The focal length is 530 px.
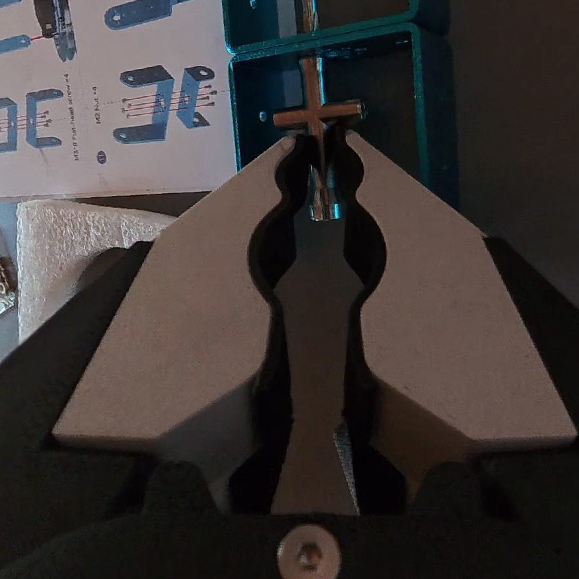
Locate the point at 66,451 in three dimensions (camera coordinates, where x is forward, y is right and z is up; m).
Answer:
(0.071, -0.026, -0.018)

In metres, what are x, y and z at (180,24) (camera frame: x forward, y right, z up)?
(0.174, -0.037, 0.093)

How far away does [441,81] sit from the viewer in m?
0.122

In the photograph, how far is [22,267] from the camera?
22.8 cm

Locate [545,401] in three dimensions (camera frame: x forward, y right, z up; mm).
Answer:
(70, 33, -13)

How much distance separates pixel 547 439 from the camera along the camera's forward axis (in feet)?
0.219

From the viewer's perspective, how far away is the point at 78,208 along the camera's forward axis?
0.206 metres

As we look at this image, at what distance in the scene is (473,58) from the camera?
0.422 feet

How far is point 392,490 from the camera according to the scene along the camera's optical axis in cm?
17.1

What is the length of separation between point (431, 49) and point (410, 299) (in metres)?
0.068

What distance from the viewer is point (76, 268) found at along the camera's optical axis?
0.221m

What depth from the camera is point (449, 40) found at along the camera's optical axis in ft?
0.428

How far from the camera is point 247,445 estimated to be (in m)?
0.079
